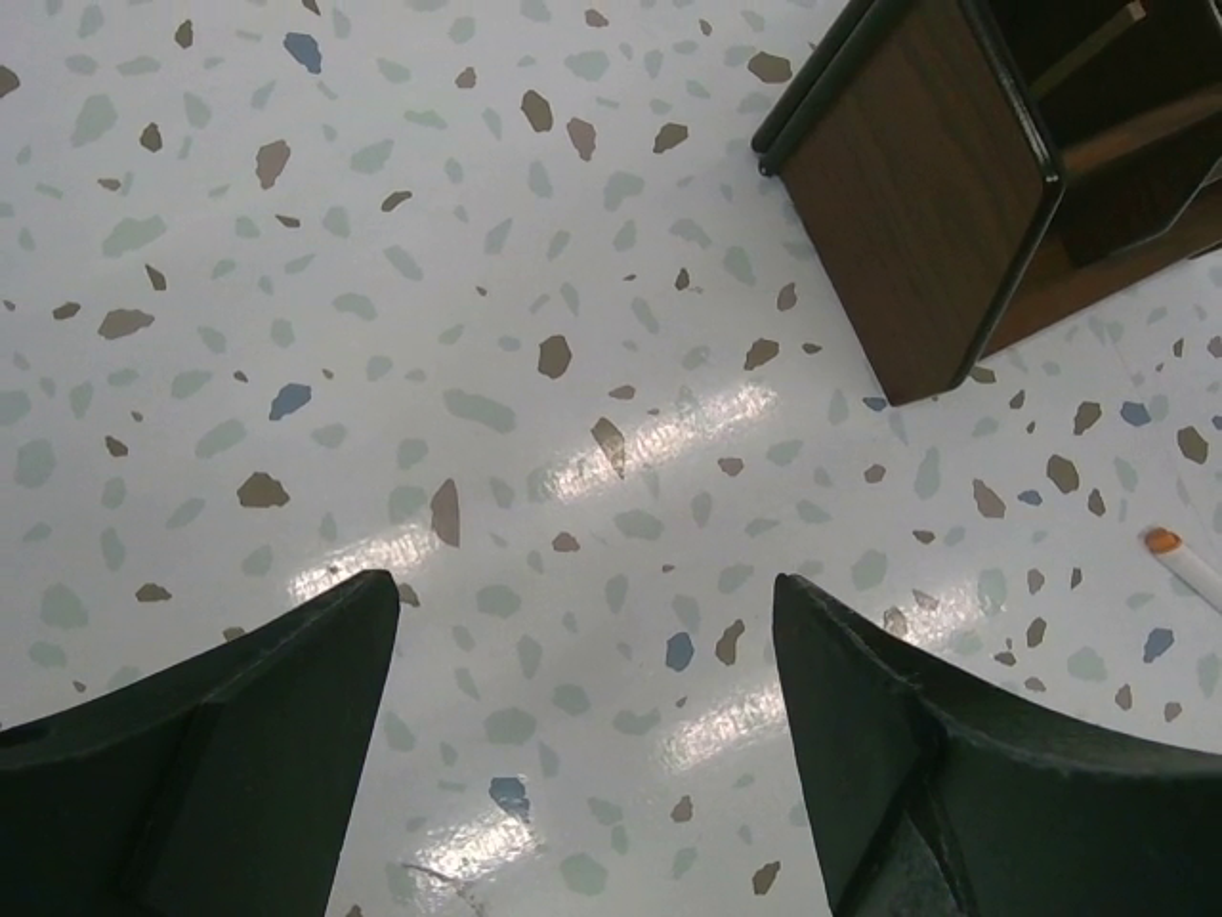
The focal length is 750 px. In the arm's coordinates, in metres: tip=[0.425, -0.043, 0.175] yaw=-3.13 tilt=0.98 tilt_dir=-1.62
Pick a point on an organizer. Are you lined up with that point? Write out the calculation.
Organizer: pixel (995, 163)
Going straight down, the gripper lands at: (561, 578)
Error right in the image ~ 0.125 m
Error up in the image ~ 0.124 m
Image right, in the arm's axes = (cos(yaw), sin(yaw)) = (cos(-3.13), sin(-3.13)) = (-1.000, -0.012)
Image up, in the arm's axes = (-sin(yaw), cos(yaw)) = (0.012, -1.000)
Move = error right * image right + error up * image up = 0.125 * (-1.000, -0.012) + 0.124 * (0.012, -1.000) = (-0.124, -0.126) m
New position = tip + move = (0.425, -0.043) + (-0.124, -0.126) = (0.301, -0.169) m
Distance to move = sqrt((-0.124)**2 + (-0.126)**2) = 0.177 m
Lined up (within 0.02 m)? 0.177 >= 0.02, so no
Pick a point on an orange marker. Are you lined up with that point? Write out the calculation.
Orange marker: pixel (1159, 539)
Going straight down, the gripper lands at: (561, 578)
Error right in the image ~ 0.276 m
Error up in the image ~ 0.017 m
Image right, in the arm's axes = (cos(yaw), sin(yaw)) = (cos(-3.13), sin(-3.13)) = (-1.000, -0.012)
Image up, in the arm's axes = (-sin(yaw), cos(yaw)) = (0.012, -1.000)
Move = error right * image right + error up * image up = 0.276 * (-1.000, -0.012) + 0.017 * (0.012, -1.000) = (-0.276, -0.020) m
New position = tip + move = (0.425, -0.043) + (-0.276, -0.020) = (0.149, -0.063) m
Distance to move = sqrt((-0.276)**2 + (-0.020)**2) = 0.277 m
Lined up (within 0.02 m)? 0.277 >= 0.02, so no
